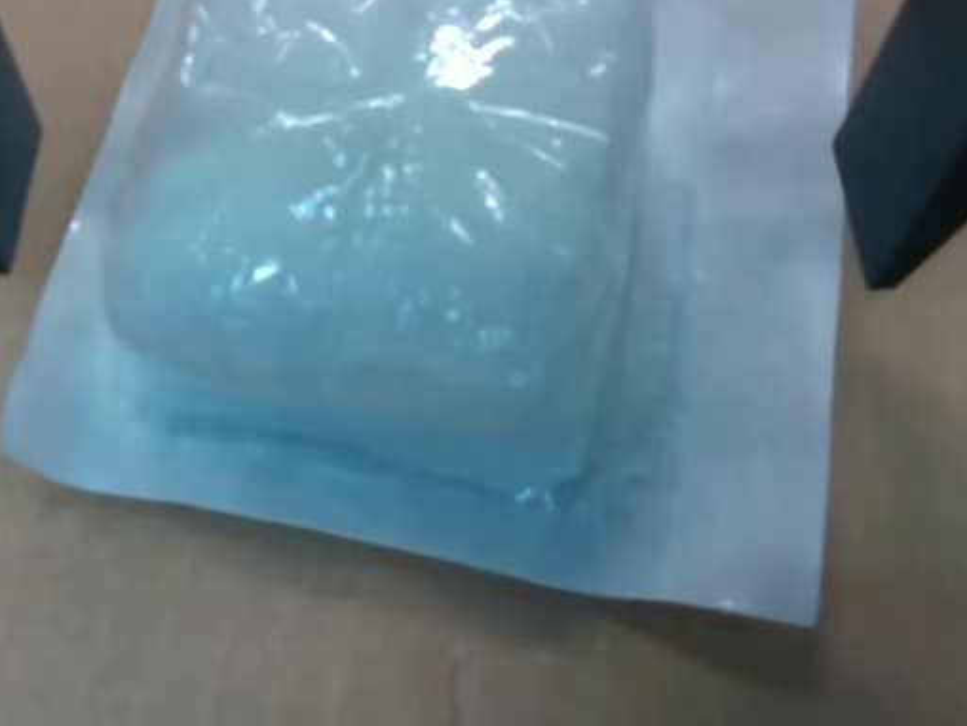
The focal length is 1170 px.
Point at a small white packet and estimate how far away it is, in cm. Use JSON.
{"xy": [451, 259], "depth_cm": 10.8}
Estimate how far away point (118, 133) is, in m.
0.15
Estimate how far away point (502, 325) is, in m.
0.11
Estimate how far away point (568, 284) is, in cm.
11.0
